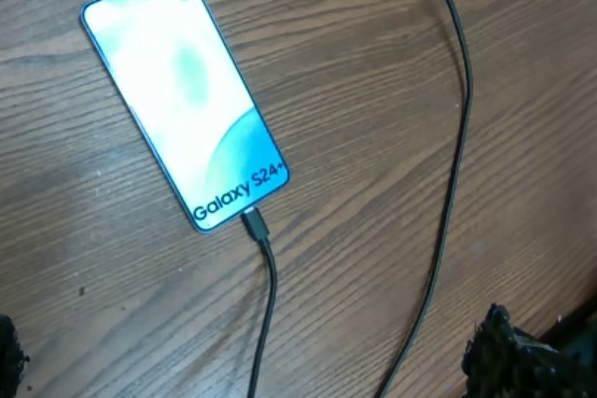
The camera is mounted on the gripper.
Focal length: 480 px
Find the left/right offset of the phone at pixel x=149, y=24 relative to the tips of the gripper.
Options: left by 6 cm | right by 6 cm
left by 6 cm

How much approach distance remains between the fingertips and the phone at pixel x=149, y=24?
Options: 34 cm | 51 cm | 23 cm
23 cm

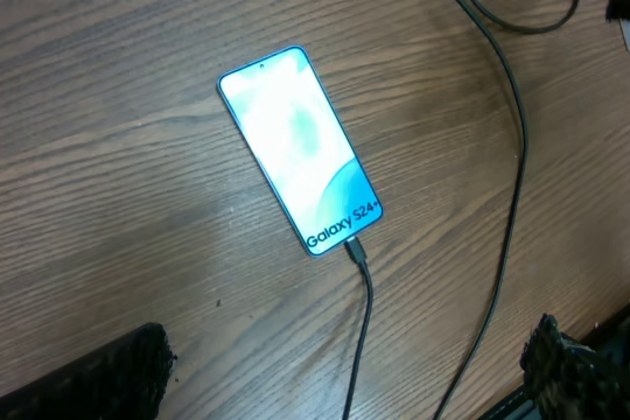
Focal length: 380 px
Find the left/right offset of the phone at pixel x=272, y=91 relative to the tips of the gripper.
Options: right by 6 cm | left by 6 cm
left by 6 cm

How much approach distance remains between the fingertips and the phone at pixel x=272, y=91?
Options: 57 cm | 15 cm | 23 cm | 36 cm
23 cm

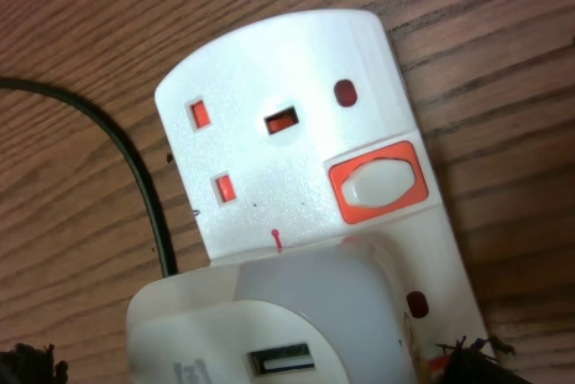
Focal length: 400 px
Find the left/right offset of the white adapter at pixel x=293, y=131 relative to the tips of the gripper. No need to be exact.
right by 1 cm

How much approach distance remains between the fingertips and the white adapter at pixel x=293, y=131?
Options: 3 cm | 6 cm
3 cm

